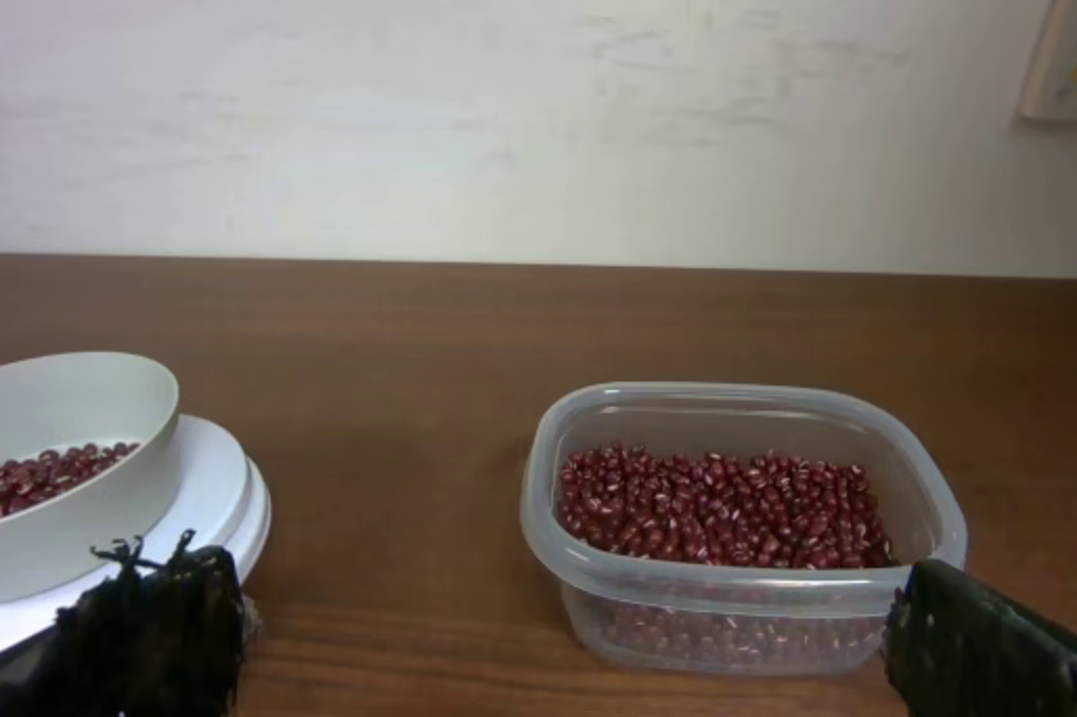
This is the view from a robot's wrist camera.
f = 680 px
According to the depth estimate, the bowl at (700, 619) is 23.7 cm from the camera.
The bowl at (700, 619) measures 15.6 cm across.
